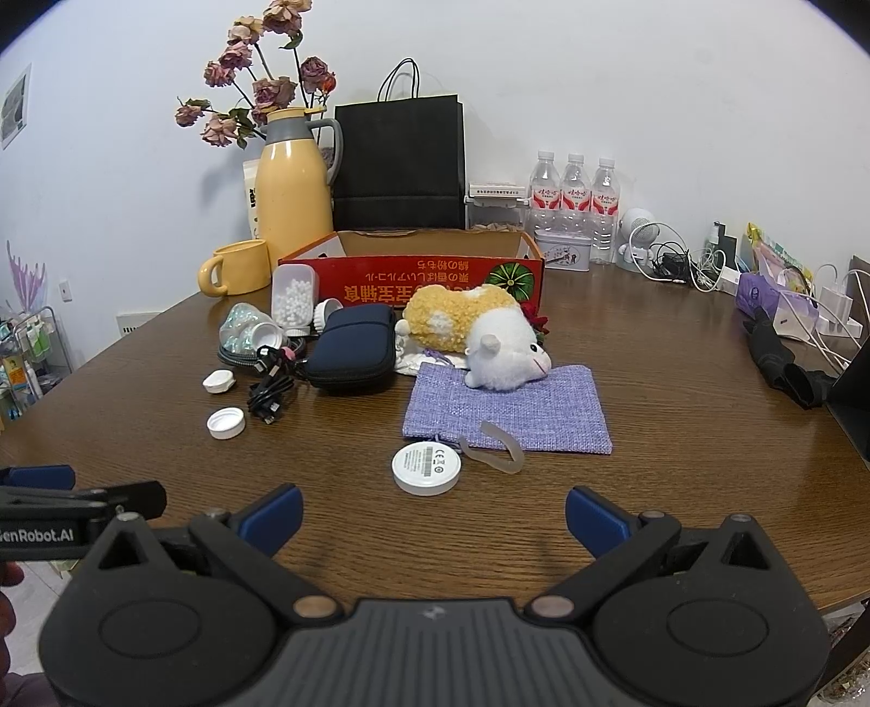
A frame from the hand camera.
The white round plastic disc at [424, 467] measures 39 mm across.
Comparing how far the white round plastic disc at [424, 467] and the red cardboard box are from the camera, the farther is the red cardboard box.
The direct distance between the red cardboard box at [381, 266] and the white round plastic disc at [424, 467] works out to 302 mm.
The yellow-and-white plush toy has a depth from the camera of 315 mm.
